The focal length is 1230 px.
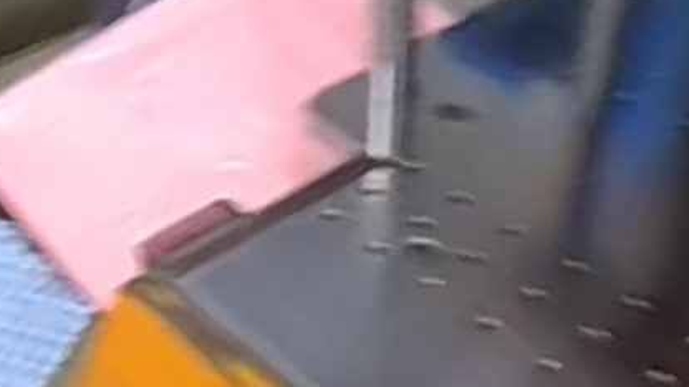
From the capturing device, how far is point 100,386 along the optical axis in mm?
522

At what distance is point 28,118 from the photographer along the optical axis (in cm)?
66.6

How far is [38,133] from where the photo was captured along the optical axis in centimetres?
66.4

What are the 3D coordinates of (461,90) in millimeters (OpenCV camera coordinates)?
(65, -58, 704)

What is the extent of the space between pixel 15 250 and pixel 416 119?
0.22 metres

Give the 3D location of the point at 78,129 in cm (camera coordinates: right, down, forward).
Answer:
(-14.7, -3.5, 67.0)

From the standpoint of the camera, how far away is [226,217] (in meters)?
0.54

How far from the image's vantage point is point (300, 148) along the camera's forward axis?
2.144ft

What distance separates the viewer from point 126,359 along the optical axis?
1.676 ft

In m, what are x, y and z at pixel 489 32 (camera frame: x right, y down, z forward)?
(0.079, -0.089, 0.696)

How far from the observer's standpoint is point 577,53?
0.74 metres

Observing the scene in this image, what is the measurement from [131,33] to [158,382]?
29.3 cm

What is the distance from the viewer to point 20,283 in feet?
2.03

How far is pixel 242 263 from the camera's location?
1.719ft
